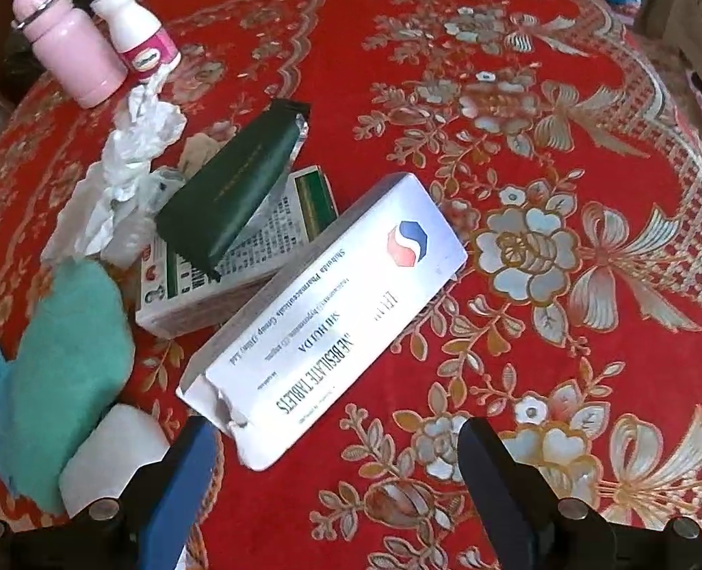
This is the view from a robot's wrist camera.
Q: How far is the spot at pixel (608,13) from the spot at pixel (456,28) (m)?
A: 0.154
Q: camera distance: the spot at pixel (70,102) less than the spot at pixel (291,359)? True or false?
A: false
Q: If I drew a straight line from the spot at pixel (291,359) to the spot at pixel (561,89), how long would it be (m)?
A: 0.232
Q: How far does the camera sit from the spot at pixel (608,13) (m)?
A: 0.265
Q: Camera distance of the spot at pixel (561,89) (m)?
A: 0.226
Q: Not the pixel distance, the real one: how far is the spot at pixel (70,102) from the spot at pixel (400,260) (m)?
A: 0.503
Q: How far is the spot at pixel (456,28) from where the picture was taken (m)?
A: 0.278
